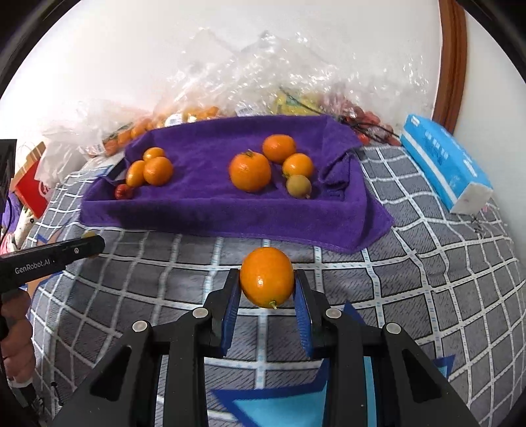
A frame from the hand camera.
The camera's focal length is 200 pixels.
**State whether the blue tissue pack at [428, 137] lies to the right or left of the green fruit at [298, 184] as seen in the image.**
Right.

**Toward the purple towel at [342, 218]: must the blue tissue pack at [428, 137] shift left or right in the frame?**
Left.

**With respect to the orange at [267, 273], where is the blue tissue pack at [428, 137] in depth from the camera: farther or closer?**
Farther.

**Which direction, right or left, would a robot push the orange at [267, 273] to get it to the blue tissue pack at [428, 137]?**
Right.

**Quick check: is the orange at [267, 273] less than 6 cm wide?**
Yes.

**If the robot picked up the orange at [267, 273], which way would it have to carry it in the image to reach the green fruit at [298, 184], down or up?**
Up.

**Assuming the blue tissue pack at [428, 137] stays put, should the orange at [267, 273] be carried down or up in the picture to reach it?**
Up.

